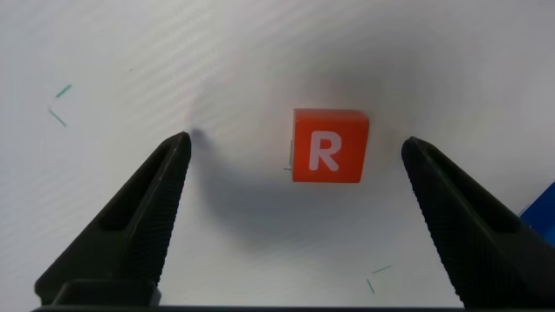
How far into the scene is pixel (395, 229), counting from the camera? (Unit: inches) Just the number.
5.9
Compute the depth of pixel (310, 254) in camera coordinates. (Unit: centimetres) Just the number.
15.7
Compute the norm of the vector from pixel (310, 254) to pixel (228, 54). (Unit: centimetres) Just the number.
11.2
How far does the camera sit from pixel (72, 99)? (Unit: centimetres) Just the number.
12.2
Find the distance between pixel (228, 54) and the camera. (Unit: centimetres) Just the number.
11.6
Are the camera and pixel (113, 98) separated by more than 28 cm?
no
